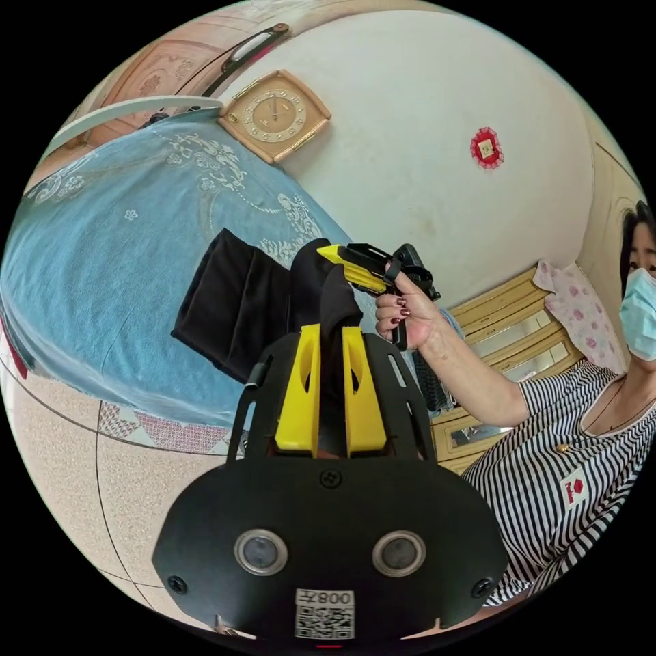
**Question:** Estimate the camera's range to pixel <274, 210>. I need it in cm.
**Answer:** 43.5 cm.

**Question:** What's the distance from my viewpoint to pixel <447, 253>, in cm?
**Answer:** Roughly 106.7 cm.

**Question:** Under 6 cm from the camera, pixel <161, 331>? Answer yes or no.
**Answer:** no

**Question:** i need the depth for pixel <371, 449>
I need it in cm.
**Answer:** 6.2 cm or so.

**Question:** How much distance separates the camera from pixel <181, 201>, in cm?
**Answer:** About 20.5 cm.

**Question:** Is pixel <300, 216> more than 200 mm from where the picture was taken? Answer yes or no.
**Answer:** yes

